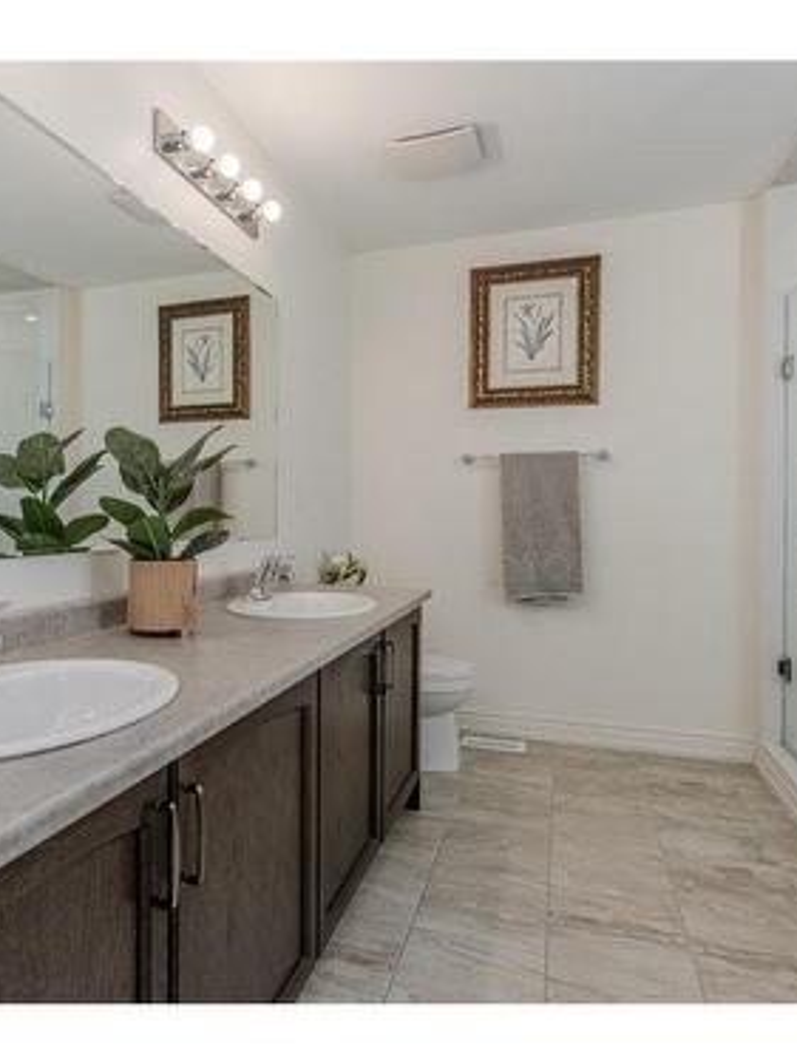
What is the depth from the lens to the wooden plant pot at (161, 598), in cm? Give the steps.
Edges: (161, 560), (161, 636)
Actual size across the view ≈ 15.9 cm
Size in pixels = 636 - 560 = 76 px
Focal length ≈ 650 px
Depth = focal length · actual size / size in pixels = 650 · 15.9 / 76 = 136.0 cm
